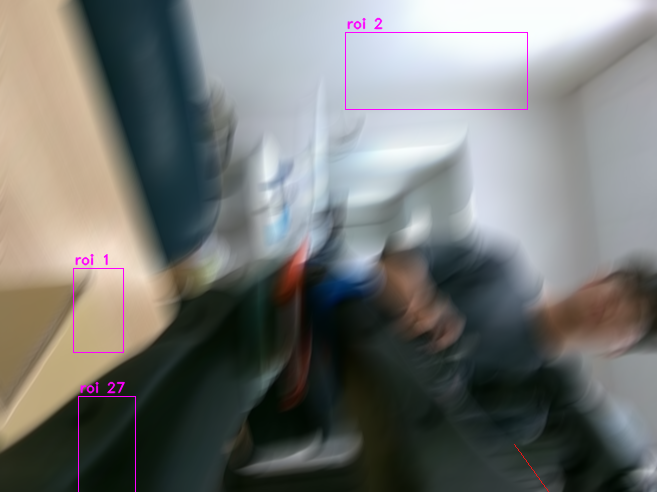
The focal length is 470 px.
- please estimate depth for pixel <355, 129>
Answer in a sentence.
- Along the camera's viewing axis, pixel <355, 129> is 269 cm out.
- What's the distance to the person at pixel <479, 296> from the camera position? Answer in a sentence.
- As far as I can tell, the person at pixel <479, 296> is 107 cm from the camera.
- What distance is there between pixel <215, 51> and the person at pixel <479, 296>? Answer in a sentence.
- As the crow flies, pixel <215, 51> to the person at pixel <479, 296> is 157 cm.
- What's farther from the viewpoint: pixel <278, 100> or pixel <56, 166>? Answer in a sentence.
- Out of pixel <278, 100> and pixel <56, 166>, the one further from the camera is pixel <278, 100>.
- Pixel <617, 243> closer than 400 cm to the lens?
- Yes
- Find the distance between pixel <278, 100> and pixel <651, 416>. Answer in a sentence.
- The vector from pixel <278, 100> to pixel <651, 416> has a length of 259 cm.
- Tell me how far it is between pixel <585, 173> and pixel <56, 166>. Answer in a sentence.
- The real-world distance between pixel <585, 173> and pixel <56, 166> is approximately 291 cm.
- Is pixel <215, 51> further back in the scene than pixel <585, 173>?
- No
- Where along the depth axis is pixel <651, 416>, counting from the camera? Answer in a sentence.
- Seen from the camera, pixel <651, 416> lies at a depth of 231 cm.
